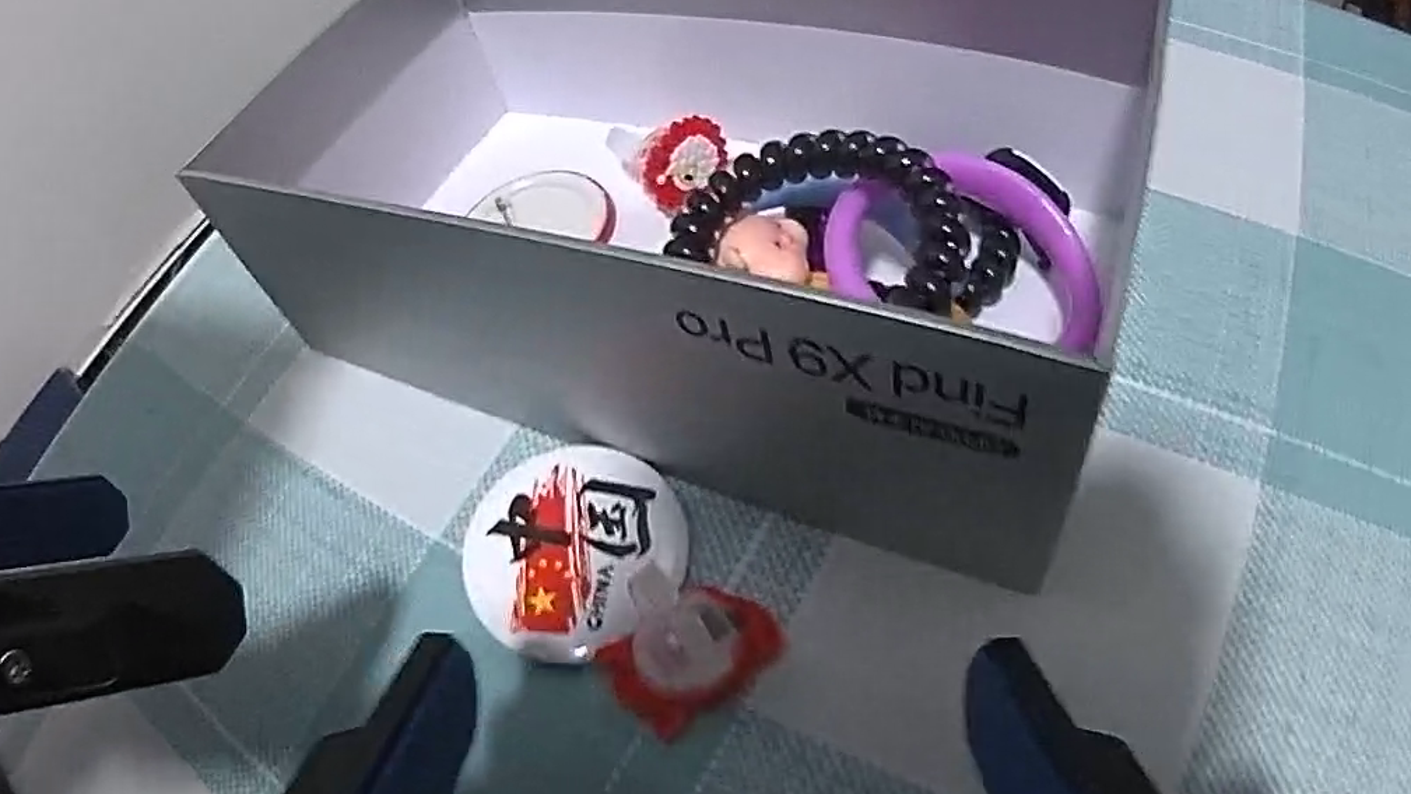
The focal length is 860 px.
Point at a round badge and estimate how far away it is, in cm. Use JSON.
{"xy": [560, 537], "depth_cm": 15.2}
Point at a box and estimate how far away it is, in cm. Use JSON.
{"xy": [497, 58], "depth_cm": 22.2}
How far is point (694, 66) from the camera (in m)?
0.20
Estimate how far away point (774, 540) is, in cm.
15.2
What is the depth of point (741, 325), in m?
0.11
